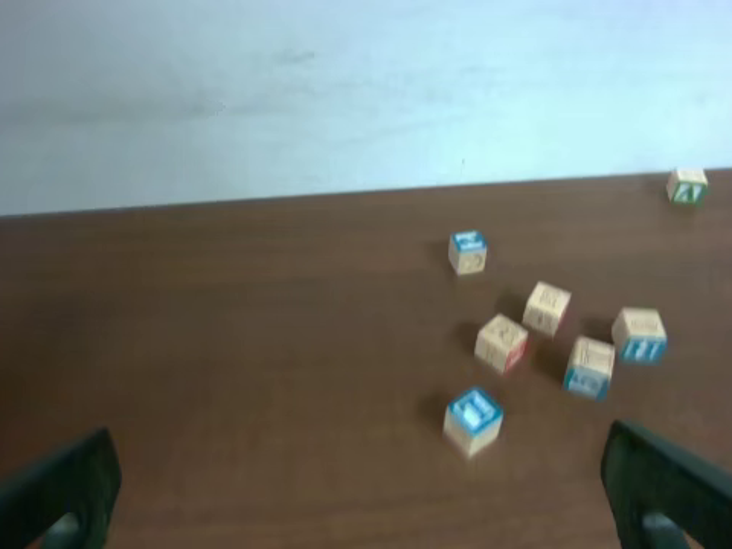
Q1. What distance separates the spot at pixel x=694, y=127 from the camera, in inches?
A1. About 23.2 inches.

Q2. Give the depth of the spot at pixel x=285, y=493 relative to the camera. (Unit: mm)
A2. It's roughly 357 millimetres from the lens.

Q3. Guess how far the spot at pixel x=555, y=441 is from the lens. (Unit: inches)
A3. The depth is 14.8 inches.

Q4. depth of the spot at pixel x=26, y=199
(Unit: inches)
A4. Estimated at 24.3 inches.

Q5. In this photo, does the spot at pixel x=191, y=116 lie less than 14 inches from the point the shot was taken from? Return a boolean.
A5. False

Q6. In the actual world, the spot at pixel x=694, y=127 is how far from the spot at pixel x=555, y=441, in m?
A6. They're about 0.446 metres apart.

